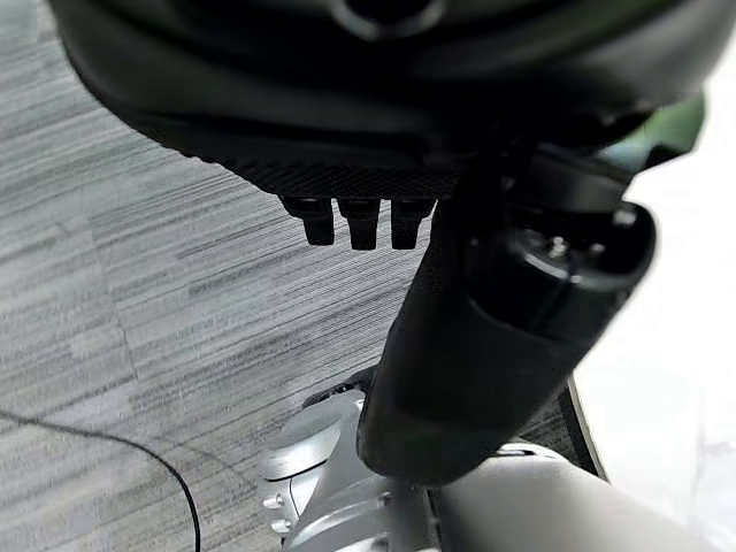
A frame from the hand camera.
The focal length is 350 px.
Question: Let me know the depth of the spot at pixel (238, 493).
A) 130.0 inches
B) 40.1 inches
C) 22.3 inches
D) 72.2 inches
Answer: C) 22.3 inches

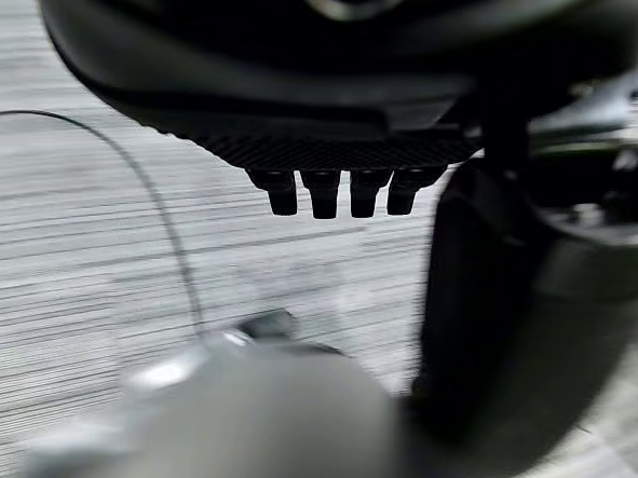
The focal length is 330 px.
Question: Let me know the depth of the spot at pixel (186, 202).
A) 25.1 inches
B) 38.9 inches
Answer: A) 25.1 inches

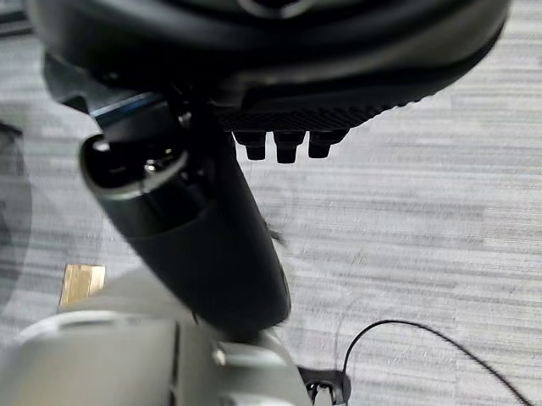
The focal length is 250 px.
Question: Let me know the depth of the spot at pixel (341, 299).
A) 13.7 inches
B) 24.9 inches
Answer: B) 24.9 inches

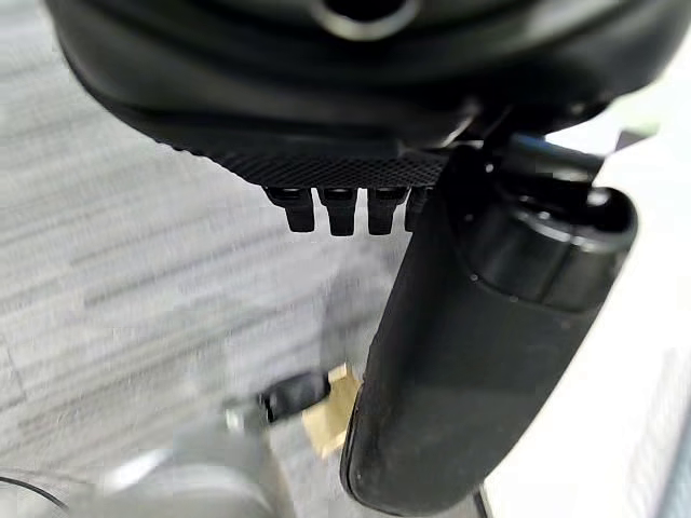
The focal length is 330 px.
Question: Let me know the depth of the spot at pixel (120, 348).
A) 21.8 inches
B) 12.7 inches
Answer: A) 21.8 inches

